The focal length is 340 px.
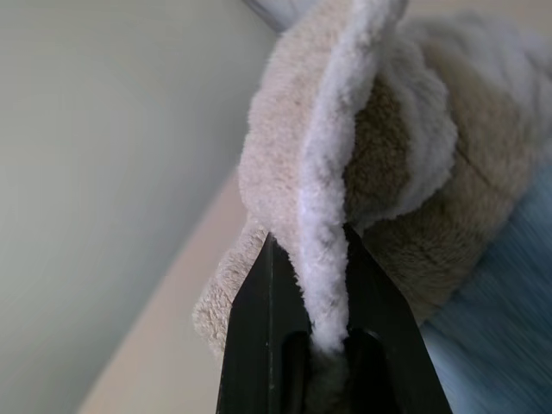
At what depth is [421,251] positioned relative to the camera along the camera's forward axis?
91 millimetres

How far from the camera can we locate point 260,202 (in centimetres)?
7.4

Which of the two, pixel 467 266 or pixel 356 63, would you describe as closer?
pixel 356 63

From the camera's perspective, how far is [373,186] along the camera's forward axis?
0.253 feet

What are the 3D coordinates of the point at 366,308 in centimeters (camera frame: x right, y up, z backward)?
(1.7, -1.9, -6.3)

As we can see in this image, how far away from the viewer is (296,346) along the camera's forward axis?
5.8 centimetres

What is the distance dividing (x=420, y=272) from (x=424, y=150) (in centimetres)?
3.5

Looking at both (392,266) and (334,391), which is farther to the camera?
(392,266)

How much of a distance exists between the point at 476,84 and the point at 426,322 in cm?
6.8

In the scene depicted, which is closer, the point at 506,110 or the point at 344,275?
the point at 344,275

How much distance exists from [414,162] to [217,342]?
0.076 meters

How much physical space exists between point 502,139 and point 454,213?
22mm

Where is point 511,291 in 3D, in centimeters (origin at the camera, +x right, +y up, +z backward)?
(6.3, -2.2, -9.0)

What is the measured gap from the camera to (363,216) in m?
0.081

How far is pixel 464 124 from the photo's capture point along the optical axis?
8.6cm

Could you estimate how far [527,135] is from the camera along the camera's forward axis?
8.7 cm

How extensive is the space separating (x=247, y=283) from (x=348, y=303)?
0.019 metres

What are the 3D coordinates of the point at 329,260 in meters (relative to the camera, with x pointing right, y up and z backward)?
(0.010, -0.010, -0.062)

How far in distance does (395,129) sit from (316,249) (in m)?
0.033

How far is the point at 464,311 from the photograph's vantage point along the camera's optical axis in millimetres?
96

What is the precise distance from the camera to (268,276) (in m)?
0.066
